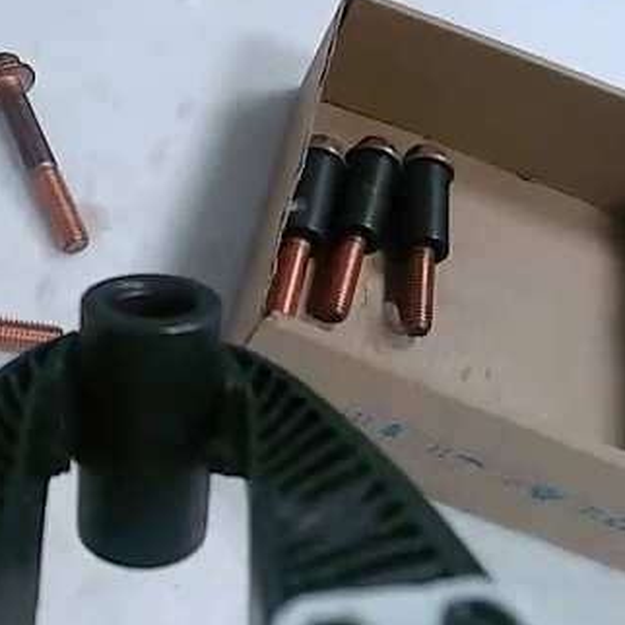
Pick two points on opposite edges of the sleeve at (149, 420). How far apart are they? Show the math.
Real size ≈ 1.9 cm
Edges: (81, 420), (220, 422)
Apparent size = √((220 − 81)² + (422 − 420)²) = 139 px
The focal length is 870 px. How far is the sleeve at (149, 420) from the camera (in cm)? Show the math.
Depth = focal length × real size ÷ apparent size = 870 × 1.9 ÷ 139 = 11.9 cm
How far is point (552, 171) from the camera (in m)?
0.326
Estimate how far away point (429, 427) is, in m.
0.224
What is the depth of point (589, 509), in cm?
23.2
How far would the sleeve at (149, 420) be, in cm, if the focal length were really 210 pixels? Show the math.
Depth = focal length × real size ÷ apparent size = 210 × 1.9 ÷ 139 = 2.9 cm
